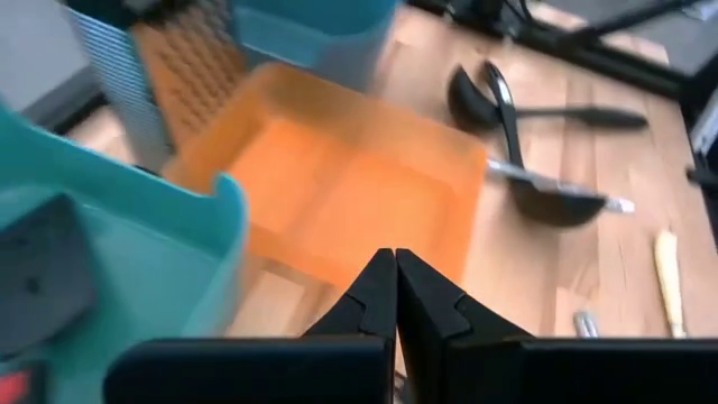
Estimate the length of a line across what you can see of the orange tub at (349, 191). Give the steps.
Actual size: about 27.1 cm
Edge pixels: (201, 132), (471, 236)
Size in the image = sqrt((471 - 201)^2 + (236 - 132)^2) = 289 px
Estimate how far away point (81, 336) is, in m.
0.272
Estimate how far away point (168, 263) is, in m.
0.314
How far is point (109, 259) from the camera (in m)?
0.307
